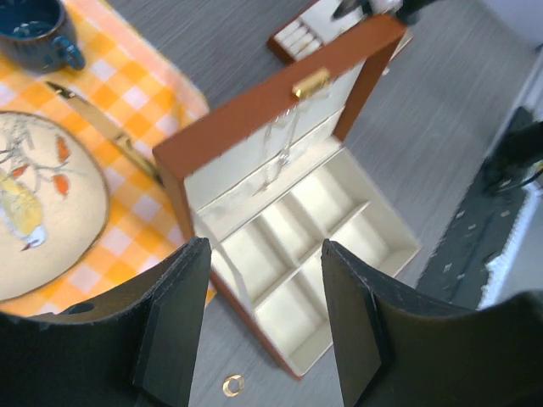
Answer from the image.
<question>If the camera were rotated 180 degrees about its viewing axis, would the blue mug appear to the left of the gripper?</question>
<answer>no</answer>
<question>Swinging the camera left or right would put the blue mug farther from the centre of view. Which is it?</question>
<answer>right</answer>
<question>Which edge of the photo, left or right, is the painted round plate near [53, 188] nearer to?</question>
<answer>left</answer>
